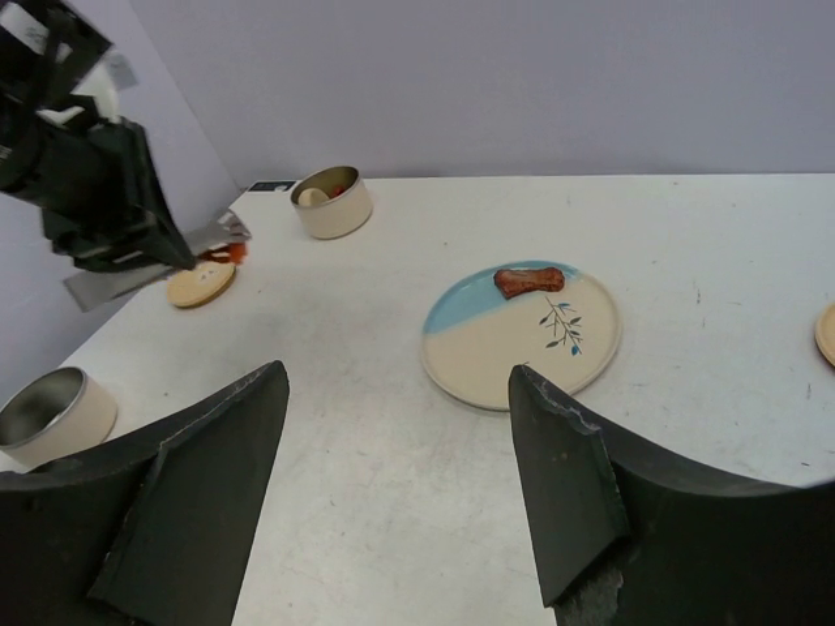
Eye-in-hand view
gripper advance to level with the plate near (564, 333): 236 millimetres.
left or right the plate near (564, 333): Right.
